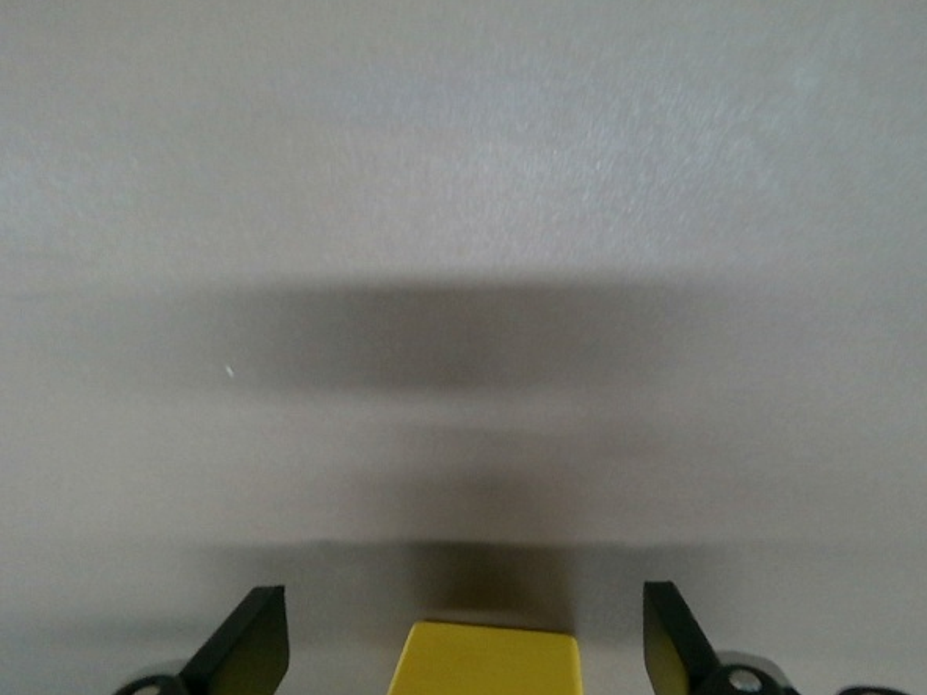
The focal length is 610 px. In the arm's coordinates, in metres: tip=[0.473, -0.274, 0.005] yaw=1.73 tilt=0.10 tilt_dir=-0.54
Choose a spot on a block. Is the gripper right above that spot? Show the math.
Block: pixel (480, 686)
Spot straight below the gripper: (472, 566)
Error right in the image: about 0.004 m
Error up in the image: about -0.020 m
Image right, in the arm's axes = (cos(yaw), sin(yaw)) = (cos(1.73), sin(1.73)) = (-0.159, 0.987)
Image up, in the arm's axes = (-sin(yaw), cos(yaw)) = (-0.987, -0.159)
Move = error right * image right + error up * image up = 0.004 * (-0.159, 0.987) + (-0.020) * (-0.987, -0.159) = (0.019, 0.007) m
Goal = tip + move = (0.473, -0.274) + (0.019, 0.007) = (0.492, -0.267) m
Length of the move = sqrt(0.019^2 + 0.007^2) = 0.02025 m
Lined up (within 0.02 m)? 0.02025 >= 0.02, so no
